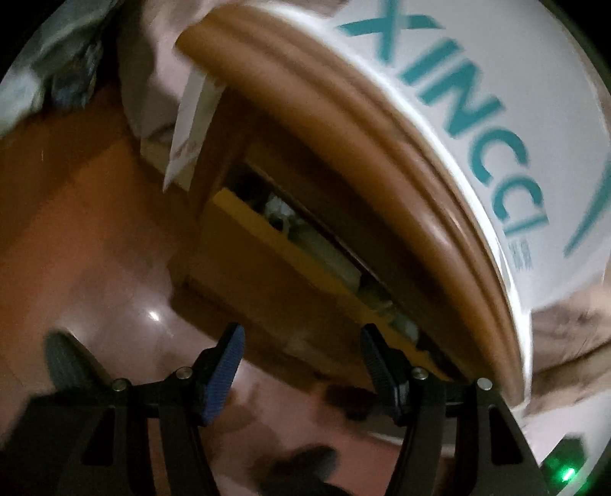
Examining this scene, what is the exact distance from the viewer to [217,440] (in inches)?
14.82

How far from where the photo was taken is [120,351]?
351 mm

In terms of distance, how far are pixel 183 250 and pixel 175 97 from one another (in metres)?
0.34

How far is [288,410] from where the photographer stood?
481 mm

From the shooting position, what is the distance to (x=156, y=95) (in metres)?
0.30

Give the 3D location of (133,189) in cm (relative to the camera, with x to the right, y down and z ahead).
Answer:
(-42.4, -18.0, 45.8)

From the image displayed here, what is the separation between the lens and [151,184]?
489mm

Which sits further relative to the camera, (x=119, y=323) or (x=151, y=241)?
(x=151, y=241)

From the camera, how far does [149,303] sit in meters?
0.42

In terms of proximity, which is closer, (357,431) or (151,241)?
(151,241)

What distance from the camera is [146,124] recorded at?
1.100ft

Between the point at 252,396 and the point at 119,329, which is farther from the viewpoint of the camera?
the point at 252,396

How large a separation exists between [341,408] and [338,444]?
0.12 metres

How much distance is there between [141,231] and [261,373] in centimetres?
42.9

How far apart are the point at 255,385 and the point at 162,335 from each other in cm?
23.0

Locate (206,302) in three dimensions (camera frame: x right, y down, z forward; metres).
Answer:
(-0.214, 0.092, 0.493)

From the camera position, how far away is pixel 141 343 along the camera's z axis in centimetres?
38.3
